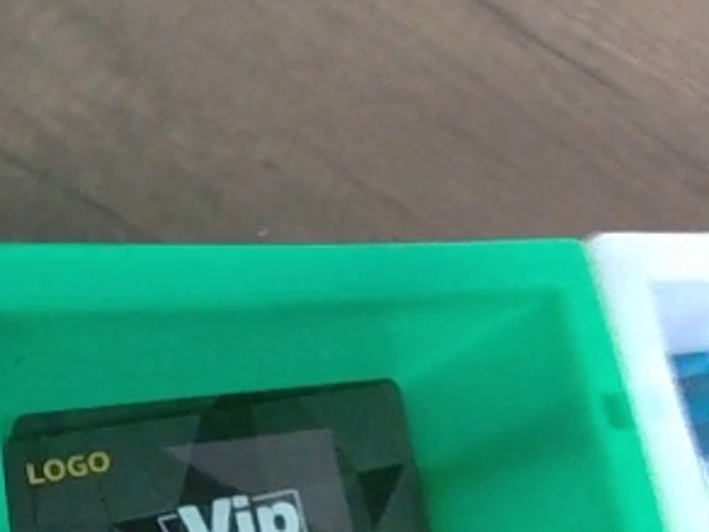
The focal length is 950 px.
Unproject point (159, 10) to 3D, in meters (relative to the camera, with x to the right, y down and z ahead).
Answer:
(-0.052, -0.068, 0.263)

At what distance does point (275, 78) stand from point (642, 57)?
5.76 inches

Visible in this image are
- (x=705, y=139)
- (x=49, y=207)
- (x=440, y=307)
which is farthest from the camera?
(x=705, y=139)

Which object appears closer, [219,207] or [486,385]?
[486,385]

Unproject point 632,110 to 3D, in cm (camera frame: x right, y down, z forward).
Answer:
(9.7, -5.4, 32.8)

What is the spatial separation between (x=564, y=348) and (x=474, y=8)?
0.169 metres

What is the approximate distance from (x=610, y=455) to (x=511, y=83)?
16.7cm

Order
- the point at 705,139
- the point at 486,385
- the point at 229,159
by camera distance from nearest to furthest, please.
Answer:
the point at 486,385 → the point at 229,159 → the point at 705,139

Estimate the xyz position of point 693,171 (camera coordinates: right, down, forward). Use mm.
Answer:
(120, -33, 330)

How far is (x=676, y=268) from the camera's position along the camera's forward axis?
19.4 centimetres

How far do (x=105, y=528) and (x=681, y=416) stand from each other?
0.112 metres

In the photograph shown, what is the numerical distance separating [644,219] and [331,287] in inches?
7.18

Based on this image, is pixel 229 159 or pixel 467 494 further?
pixel 229 159

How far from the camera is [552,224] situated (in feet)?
0.961

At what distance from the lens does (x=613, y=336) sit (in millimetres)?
179

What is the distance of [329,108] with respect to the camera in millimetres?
275

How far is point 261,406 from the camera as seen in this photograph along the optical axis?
207mm

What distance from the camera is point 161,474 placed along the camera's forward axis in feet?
0.628

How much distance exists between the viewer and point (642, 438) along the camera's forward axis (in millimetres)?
172

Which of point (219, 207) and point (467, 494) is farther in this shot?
point (219, 207)

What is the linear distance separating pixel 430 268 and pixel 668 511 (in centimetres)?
6.2

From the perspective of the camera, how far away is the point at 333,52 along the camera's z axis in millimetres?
283

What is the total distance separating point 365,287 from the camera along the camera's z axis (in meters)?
0.162
